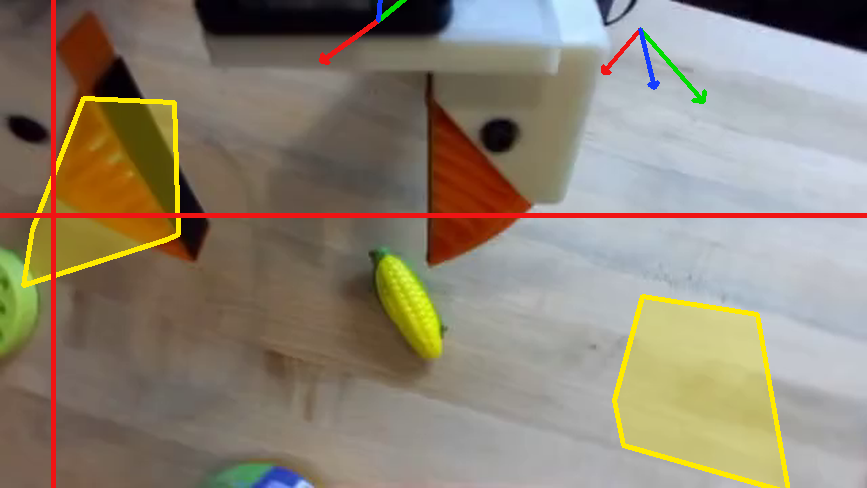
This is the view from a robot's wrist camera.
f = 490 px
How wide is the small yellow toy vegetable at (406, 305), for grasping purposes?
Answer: Around 3.6 cm across.
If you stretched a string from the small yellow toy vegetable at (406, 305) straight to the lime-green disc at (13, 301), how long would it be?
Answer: Around 32.6 cm, point to point.
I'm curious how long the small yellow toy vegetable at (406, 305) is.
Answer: I make the small yellow toy vegetable at (406, 305) about 9.6 cm.
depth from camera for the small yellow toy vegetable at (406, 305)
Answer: It's roughly 37.1 cm from the lens.
